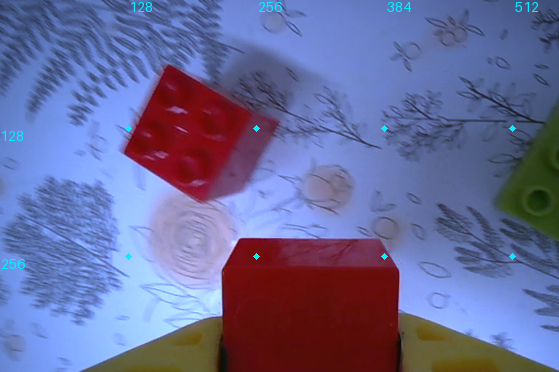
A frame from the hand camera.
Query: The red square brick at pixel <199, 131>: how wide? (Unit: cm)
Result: 3.1 cm
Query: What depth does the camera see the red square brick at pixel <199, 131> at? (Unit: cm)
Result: 12.5 cm
